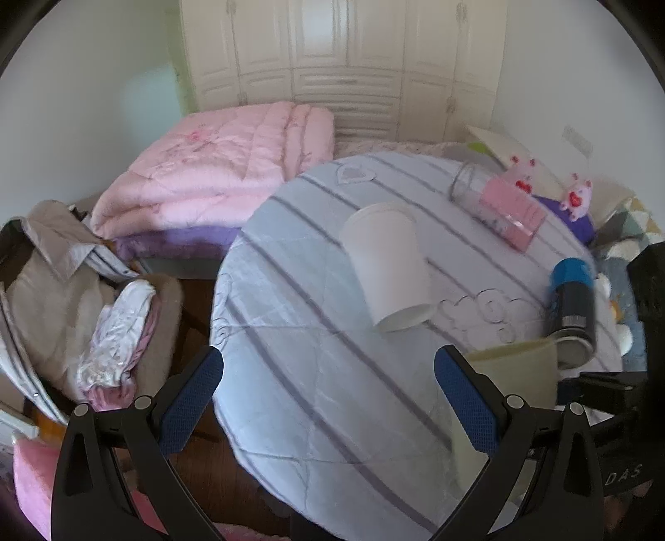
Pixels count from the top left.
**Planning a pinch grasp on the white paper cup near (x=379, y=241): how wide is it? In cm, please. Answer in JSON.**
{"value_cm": 5.5}

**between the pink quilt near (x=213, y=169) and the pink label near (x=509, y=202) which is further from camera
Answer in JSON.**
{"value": "pink quilt"}

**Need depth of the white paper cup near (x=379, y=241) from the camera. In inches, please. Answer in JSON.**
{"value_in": 7.9}

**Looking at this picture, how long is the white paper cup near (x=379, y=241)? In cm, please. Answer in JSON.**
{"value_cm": 10.7}

